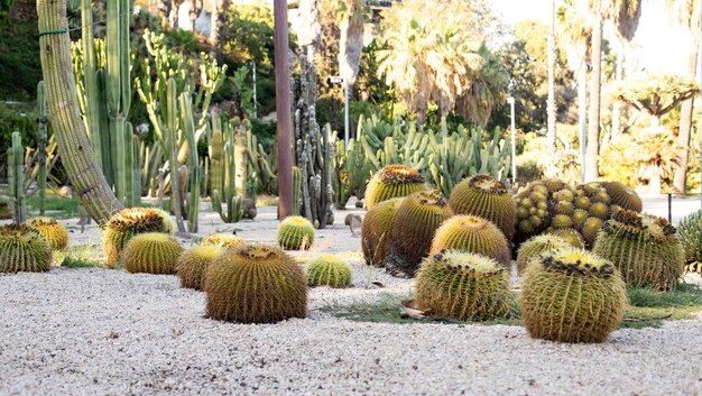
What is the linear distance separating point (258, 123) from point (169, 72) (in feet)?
76.1

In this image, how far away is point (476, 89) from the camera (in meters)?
43.6

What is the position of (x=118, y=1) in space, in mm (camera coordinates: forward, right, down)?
(12094, -2885, -2434)

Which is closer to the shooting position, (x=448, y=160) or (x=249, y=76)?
(x=448, y=160)

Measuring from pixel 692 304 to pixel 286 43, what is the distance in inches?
299

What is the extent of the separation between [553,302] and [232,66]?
147 feet

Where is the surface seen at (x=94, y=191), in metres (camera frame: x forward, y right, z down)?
(11.23, -2.95, -0.08)

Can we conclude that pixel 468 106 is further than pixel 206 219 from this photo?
Yes

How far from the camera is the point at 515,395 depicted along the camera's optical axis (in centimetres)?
426

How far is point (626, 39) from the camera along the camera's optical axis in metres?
38.1

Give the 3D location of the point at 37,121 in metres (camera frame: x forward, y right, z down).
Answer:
(13.81, -4.44, -1.08)

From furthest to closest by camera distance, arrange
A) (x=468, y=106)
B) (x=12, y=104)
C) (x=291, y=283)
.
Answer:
(x=468, y=106)
(x=12, y=104)
(x=291, y=283)

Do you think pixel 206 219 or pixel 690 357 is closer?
pixel 690 357

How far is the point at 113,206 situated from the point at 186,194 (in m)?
2.22

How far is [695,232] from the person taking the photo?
986 cm

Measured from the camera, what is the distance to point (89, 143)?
37.6 ft

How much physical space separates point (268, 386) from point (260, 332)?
1246 mm

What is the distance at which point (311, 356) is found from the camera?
5.14m

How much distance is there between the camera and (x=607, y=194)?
10570 millimetres

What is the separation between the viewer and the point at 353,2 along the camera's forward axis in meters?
39.8

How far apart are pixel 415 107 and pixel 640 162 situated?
40.2ft

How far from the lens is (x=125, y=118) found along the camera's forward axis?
41.0ft

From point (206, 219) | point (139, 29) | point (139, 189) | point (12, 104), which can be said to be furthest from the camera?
point (139, 29)
